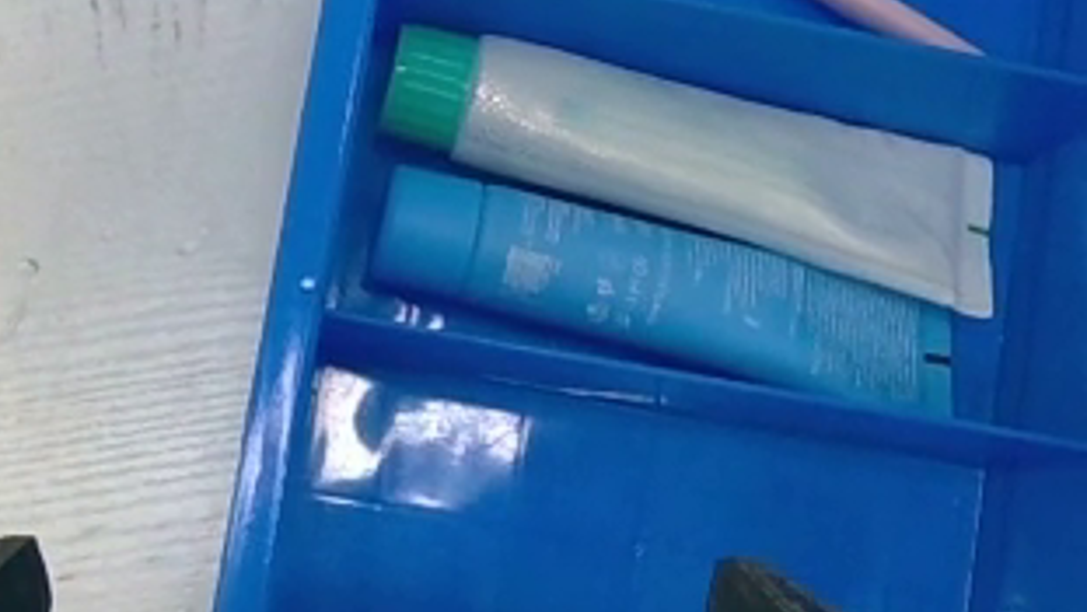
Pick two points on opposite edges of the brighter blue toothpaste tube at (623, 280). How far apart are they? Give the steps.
Real size ≈ 14.9 cm
Endpoints: (385, 218), (950, 366)
Apparent size = sqrt((950 - 385)^2 + (366 - 218)^2) = 584 px
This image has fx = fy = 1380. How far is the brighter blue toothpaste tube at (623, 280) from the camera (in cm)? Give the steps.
Distance = focal length * real size / apparent size = 1380 * 14.9 / 584 = 35.2 cm
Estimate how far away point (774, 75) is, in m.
0.331
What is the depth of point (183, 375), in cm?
34.8
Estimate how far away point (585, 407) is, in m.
0.352
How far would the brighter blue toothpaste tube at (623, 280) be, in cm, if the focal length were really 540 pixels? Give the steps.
Distance = focal length * real size / apparent size = 540 * 14.9 / 584 = 13.8 cm
